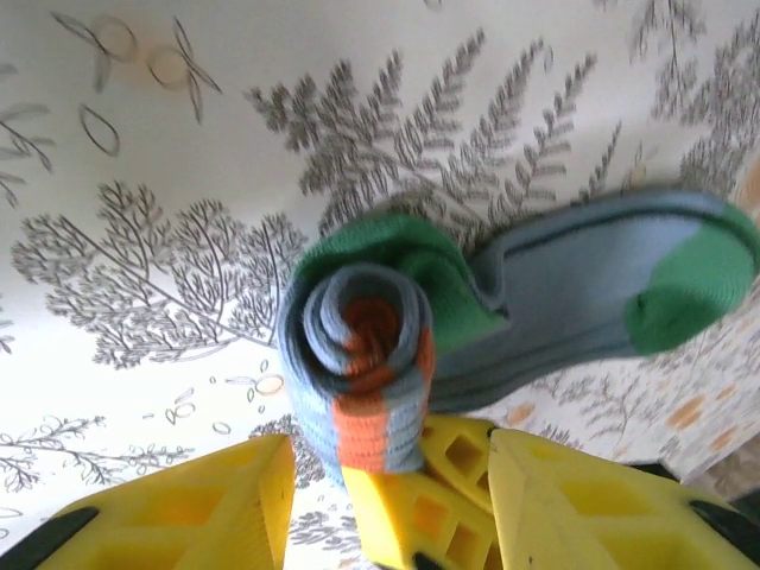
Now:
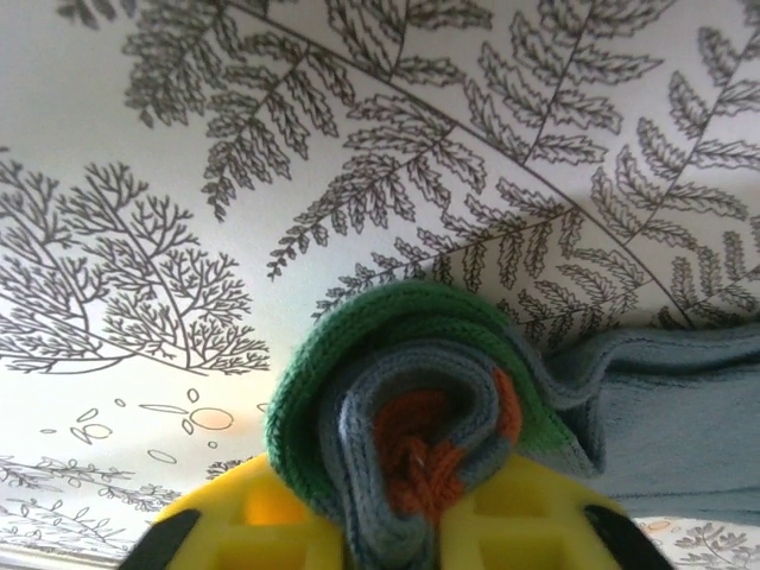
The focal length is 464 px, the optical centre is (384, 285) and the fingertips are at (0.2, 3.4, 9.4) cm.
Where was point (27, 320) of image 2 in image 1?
[183, 318]
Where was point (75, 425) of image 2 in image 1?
[171, 406]
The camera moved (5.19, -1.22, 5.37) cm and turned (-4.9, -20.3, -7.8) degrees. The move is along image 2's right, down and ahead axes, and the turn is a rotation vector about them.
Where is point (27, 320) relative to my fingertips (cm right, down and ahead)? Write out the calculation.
Match in image 1: (183, 318)
Lens distortion: small
With the camera's turn undone = (183, 318) rotated by (4.9, 20.3, 7.8) degrees = (359, 262)
Shift in x = 359 − 27 = 332 px
Pixels from centre = 359 − 384 = -25 px
Depth = (focal length × move right − pixels from centre × move ahead) ÷ shift = (464 × 5.19 − (-25) × 5.37) ÷ 332 = (2408.16 − (-134.25)) ÷ 332 = 2542.41 ÷ 332 = 7.7 cm
Right of the camera = (x − centre x) × depth ÷ focal length = (27 − 384) × 7.7 ÷ 464 = -5.9 cm
Down from the camera = (y − centre y) × depth ÷ focal length = (320 − 285) × 7.7 ÷ 464 = 0.6 cm
From the fingertips = (right, down, depth) − fingertips = (-5.9, 0.6, 7.7) − (0.2, 3.4, 9.4) = (-6.1, -2.8, -1.7) cm
Would closing now pinch that exact spot? no
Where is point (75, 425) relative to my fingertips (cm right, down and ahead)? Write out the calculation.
Match in image 1: (171, 406)
Lens distortion: small
With the camera's turn undone = (171, 406) rotated by (4.9, 20.3, 7.8) degrees = (340, 339)
Shift in x = 340 − 75 = 265 px
Pixels from centre = 340 − 384 = -44 px
Depth = (focal length × move right − pixels from centre × move ahead) ÷ shift = (464 × 5.19 − (-44) × 5.37) ÷ 265 = (2408.16 − (-236.28)) ÷ 265 = 2644.44 ÷ 265 = 10.0 cm
Right of the camera = (x − centre x) × depth ÷ focal length = (75 − 384) × 10.0 ÷ 464 = -6.7 cm
Down from the camera = (y − centre y) × depth ÷ focal length = (425 − 285) × 10.0 ÷ 464 = 3.0 cm
From the fingertips = (right, down, depth) − fingertips = (-6.7, 3.0, 10.0) − (0.2, 3.4, 9.4) = (-6.9, -0.4, 0.6) cm
Would closing now pinch that exact spot? no
